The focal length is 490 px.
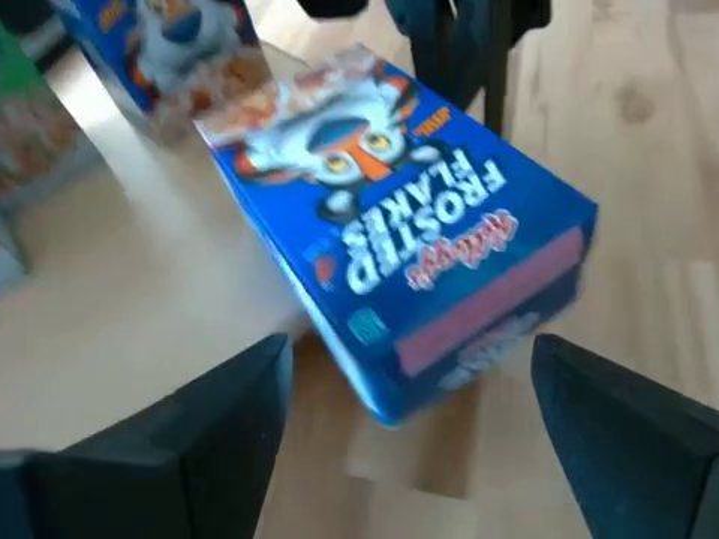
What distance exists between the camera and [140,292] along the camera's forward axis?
193mm

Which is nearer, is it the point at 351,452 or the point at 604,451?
the point at 604,451

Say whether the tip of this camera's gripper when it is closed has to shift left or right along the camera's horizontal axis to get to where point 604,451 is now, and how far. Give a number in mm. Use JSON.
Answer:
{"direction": "right", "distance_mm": 27}

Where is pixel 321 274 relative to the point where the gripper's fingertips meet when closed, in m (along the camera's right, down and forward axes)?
(-0.023, -0.019, 0.013)

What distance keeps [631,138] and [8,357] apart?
30.4 centimetres

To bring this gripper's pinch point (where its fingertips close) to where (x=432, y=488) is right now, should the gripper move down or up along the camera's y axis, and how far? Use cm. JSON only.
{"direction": "down", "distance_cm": 5.7}

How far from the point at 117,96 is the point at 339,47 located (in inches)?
7.64

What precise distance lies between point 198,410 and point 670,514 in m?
0.066

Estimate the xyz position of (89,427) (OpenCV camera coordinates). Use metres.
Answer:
(-0.088, 0.051, 0.159)

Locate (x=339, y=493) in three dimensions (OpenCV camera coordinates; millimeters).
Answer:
(-7, 81, 174)

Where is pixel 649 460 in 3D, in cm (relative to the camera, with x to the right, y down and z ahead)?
(4.2, 2.8, 6.8)

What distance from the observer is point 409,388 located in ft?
0.402

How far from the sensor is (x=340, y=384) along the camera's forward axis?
20.1cm

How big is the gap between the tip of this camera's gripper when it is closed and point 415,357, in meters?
0.007

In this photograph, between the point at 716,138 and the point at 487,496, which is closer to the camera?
the point at 487,496

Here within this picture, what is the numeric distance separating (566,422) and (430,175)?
0.246 feet

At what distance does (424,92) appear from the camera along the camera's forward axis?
16.1 cm

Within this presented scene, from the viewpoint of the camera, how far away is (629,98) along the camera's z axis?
0.900ft

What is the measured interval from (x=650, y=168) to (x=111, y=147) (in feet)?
0.924

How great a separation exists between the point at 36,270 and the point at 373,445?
0.163m

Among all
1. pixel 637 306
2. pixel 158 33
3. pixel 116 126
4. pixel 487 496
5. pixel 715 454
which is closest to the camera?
pixel 715 454

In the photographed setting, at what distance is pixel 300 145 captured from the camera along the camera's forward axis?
15.5cm

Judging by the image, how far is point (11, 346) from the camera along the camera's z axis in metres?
0.189

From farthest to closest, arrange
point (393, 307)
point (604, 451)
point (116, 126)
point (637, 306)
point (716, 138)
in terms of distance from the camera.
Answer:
point (116, 126) → point (716, 138) → point (637, 306) → point (393, 307) → point (604, 451)

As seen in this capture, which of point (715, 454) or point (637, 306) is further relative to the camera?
point (637, 306)

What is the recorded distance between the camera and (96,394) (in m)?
0.167

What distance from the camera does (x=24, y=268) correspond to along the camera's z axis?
0.212 metres
